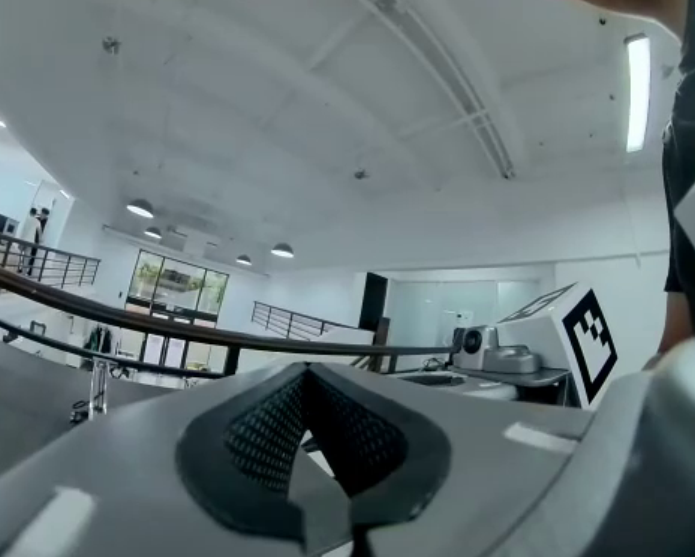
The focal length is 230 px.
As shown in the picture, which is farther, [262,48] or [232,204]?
[232,204]

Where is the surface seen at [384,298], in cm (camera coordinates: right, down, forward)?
(95.7, 52.9, 596.0)

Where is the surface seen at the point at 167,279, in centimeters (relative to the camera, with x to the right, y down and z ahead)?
(-596.8, 15.0, 610.6)

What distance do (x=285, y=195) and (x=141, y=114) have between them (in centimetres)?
323.2

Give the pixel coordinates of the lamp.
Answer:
(96, 391)

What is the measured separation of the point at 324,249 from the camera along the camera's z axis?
5596mm

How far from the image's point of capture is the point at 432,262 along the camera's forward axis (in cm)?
369.4

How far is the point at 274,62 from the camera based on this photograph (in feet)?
5.646

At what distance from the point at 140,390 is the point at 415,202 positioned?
4.380 meters

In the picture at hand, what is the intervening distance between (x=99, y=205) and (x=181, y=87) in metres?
4.469

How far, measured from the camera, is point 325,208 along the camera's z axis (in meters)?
5.132

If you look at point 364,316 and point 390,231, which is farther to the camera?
point 364,316

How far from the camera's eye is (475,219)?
327.7cm

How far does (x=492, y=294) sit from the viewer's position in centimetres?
464.7

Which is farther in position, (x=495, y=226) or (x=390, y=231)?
(x=390, y=231)

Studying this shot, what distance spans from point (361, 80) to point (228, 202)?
441.7 centimetres

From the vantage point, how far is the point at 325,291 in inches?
229.71

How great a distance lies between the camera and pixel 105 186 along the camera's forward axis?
321.6 cm
